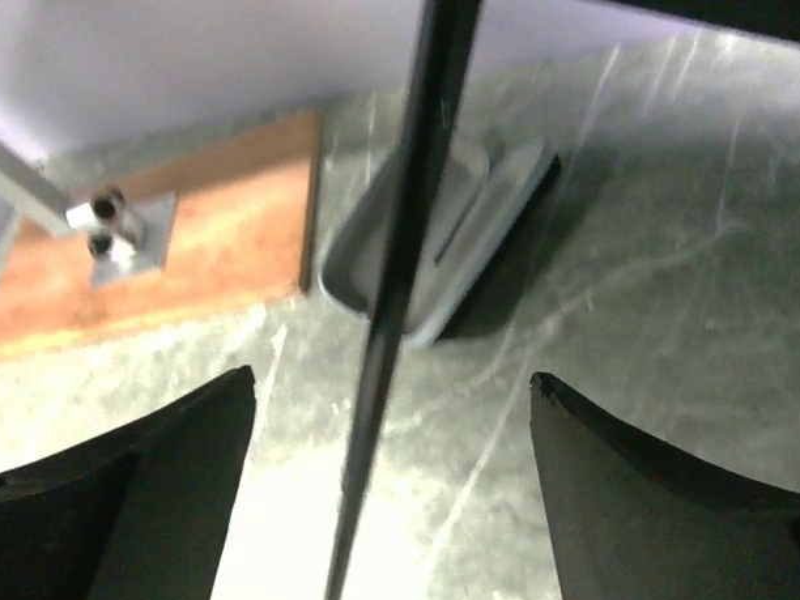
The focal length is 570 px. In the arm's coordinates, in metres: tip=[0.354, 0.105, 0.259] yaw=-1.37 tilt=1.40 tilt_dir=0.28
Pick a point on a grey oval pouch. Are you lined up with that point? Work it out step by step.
Grey oval pouch: pixel (460, 222)
Where the gripper would land if it went straight down: (559, 525)
Gap right in the picture ≈ -0.048 m
Gap up in the picture ≈ 0.232 m
Picture right, in the arm's axes = (cos(yaw), sin(yaw)) = (cos(-1.37), sin(-1.37)) = (0.199, -0.980)
Picture up, in the arm's axes = (-sin(yaw), cos(yaw)) = (0.980, 0.199)
Move = gap right × picture right + gap up × picture up = -0.048 × (0.199, -0.980) + 0.232 × (0.980, 0.199) = (0.218, 0.093) m
Goal = tip + move = (0.354, 0.105) + (0.218, 0.093) = (0.572, 0.198) m
Distance to move = √(0.218² + 0.093²) = 0.237 m
Lined up (within 0.02 m)? 0.237 ≥ 0.02, so no
